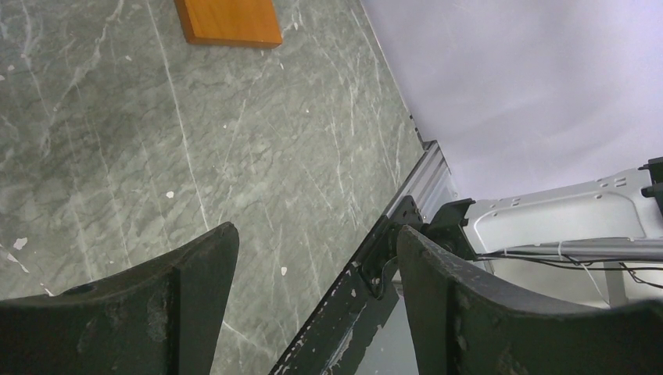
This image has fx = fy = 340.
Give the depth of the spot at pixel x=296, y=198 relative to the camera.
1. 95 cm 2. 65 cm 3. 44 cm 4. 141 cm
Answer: 3
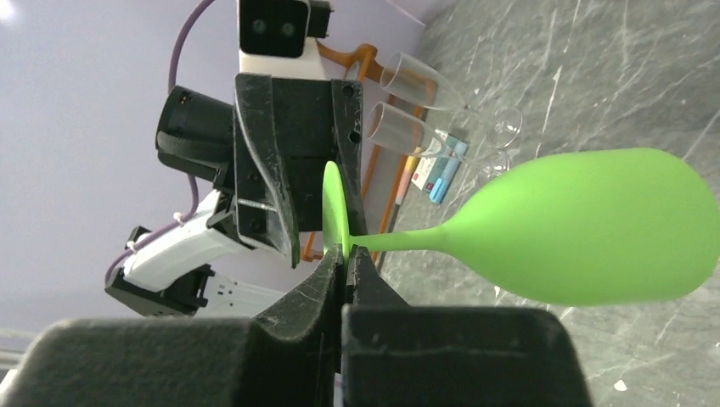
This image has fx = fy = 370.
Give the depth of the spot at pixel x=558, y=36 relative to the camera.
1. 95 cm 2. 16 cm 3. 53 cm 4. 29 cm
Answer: 3
